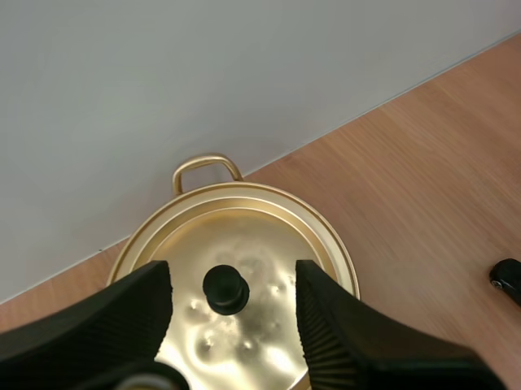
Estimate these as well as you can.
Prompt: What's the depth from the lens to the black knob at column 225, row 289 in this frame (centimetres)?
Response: Around 19.2 centimetres

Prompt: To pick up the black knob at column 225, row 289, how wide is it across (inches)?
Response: Around 1.0 inches

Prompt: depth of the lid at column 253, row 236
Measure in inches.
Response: Around 9.1 inches

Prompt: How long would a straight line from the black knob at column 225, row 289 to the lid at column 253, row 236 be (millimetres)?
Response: Around 51 millimetres

